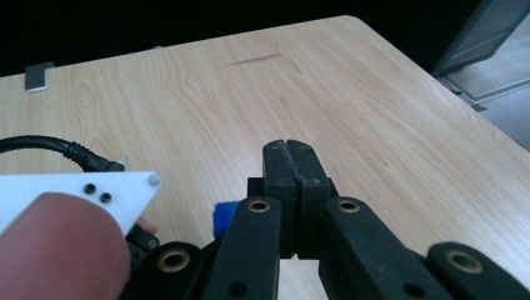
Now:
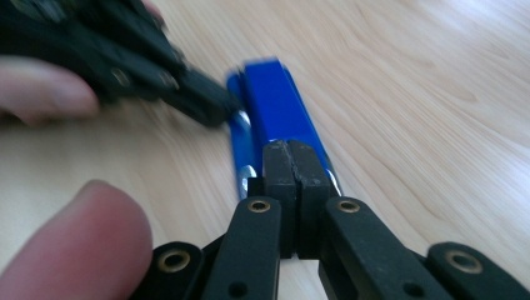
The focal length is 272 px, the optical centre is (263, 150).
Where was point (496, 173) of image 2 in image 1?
out of view
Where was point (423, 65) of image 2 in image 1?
hidden
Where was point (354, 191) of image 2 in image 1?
out of view
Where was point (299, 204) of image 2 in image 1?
on the gripper
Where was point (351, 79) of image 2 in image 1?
hidden
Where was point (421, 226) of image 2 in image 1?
out of view
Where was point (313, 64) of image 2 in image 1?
hidden
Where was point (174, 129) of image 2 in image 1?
out of view
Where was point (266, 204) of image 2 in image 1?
on the gripper
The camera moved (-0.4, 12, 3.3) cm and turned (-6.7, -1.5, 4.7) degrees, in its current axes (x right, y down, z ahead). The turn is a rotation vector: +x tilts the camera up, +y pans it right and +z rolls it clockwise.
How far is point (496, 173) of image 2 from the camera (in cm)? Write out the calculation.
Match in image 1: out of view, so can't triangulate
Depth ≈ 16.9 cm
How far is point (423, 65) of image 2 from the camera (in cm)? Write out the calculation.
Match in image 1: hidden, so can't triangulate
Depth ≈ 21.7 cm
